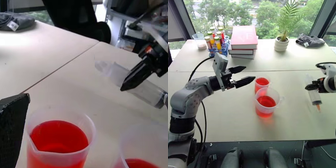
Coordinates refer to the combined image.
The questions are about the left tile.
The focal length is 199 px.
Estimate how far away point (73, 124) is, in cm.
24.6
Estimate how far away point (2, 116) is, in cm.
7.1
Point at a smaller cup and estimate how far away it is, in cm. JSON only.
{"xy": [58, 157], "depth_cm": 18.7}
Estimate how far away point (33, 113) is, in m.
0.231
